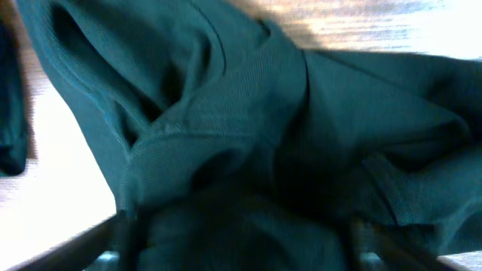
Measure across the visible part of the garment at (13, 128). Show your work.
True size: about 8.5 cm
Opposite edges: (13, 48), (13, 175)
Size in the image = 175 - 48 = 127 px
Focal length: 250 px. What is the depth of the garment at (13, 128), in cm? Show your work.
Distance from the camera = focal length * true size / size in the image = 250 * 8.5 / 127 = 16.7 cm
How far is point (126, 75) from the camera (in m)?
0.128
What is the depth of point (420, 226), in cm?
12.2
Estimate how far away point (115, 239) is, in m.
0.081
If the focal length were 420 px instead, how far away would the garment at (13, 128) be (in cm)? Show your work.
Distance from the camera = focal length * true size / size in the image = 420 * 8.5 / 127 = 28.1 cm
